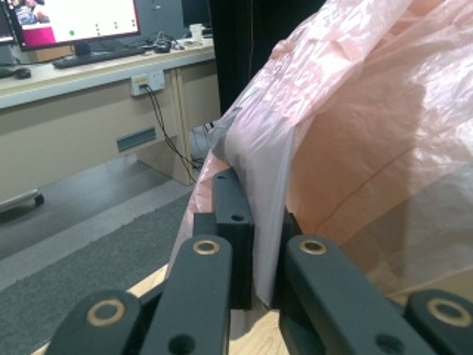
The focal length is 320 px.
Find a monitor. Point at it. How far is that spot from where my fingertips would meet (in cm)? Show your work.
Where the fingertips would meet: at (236, 196), depth ~ 11.2 cm
Monitor: at (52, 22), depth ~ 146.7 cm
Ahead = object depth - fingertip depth = 146.7 - 11.2 = 135.5 cm
Right of the fingertips ~ -71.8 cm
Down from the fingertips ~ -71.7 cm
Distance = sqrt(ahead**2 + right**2 + down**2) = sqrt(135.5**2 + (-71.8)**2 + (-71.7)**2) = 169.3 cm
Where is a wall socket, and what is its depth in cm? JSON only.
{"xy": [151, 79], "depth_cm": 147.1}
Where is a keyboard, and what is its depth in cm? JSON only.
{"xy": [68, 62], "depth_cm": 144.8}
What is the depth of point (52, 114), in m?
1.260
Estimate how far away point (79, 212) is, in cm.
171.0
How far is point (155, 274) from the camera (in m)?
0.464
